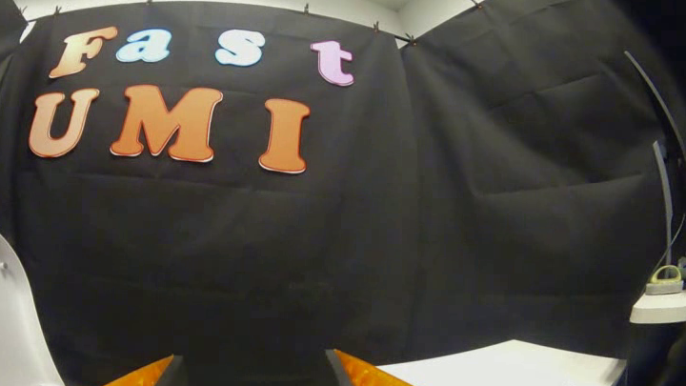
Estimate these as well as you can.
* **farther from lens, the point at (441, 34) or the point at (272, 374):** point at (441, 34)
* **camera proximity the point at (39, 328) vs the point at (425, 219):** point at (39, 328)
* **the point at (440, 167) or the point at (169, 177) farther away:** point at (440, 167)
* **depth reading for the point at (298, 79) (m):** 1.18
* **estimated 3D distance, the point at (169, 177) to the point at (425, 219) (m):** 0.96
